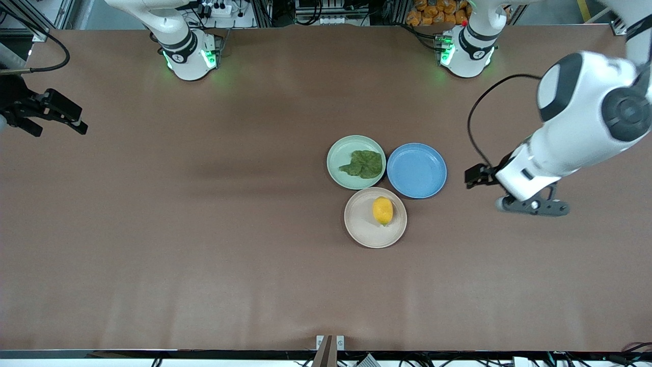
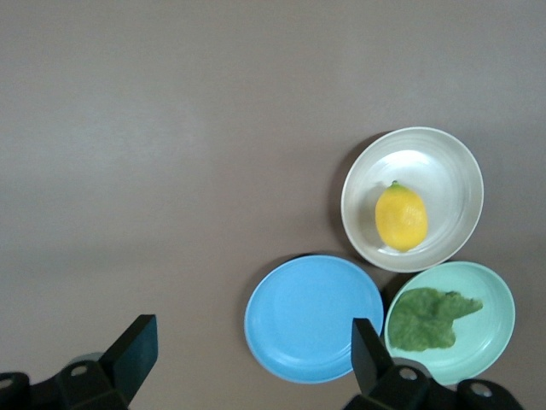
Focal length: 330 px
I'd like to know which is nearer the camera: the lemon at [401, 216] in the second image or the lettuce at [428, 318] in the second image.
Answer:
The lemon
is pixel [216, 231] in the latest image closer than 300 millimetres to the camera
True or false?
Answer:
False
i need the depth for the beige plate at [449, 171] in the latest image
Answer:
454 millimetres
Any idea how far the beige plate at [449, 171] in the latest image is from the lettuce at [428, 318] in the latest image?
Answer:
220 millimetres
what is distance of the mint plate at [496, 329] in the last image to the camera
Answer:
499 millimetres
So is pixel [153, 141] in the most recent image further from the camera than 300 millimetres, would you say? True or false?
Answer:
True
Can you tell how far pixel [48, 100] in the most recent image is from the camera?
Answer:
414 millimetres
